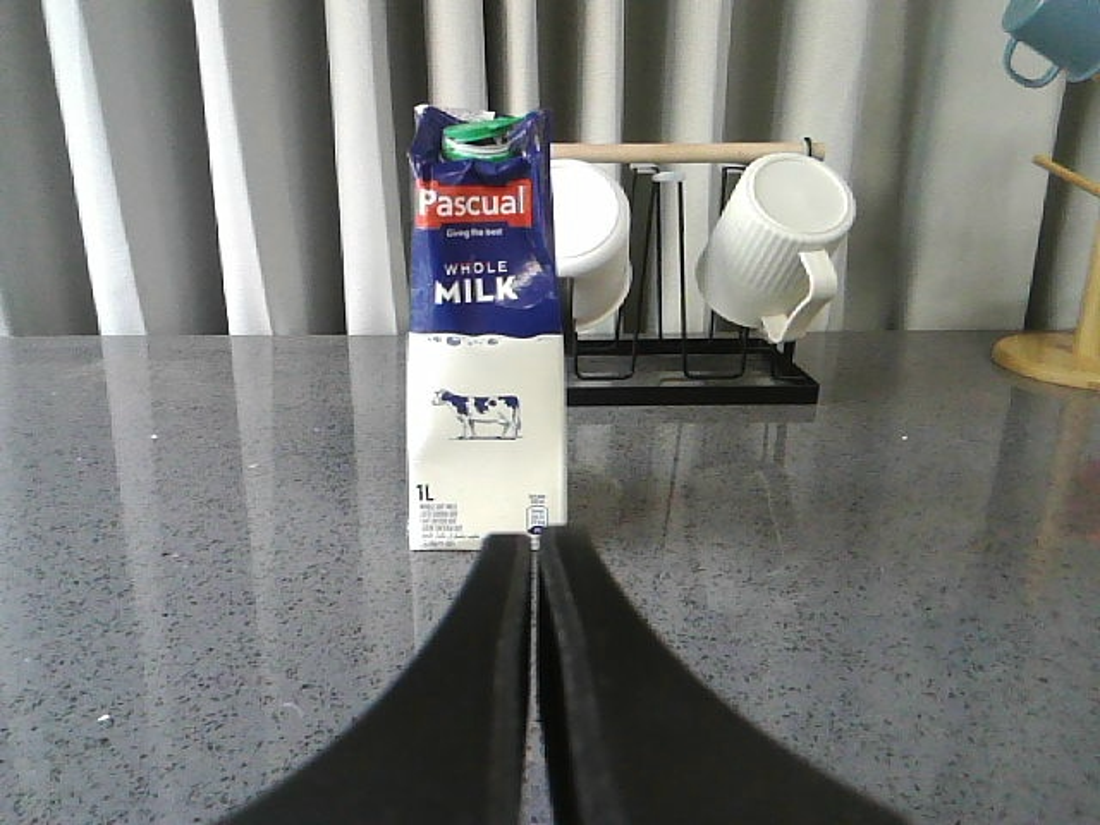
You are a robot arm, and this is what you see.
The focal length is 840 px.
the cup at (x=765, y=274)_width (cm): 8.1
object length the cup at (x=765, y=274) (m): 0.118
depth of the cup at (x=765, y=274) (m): 0.550
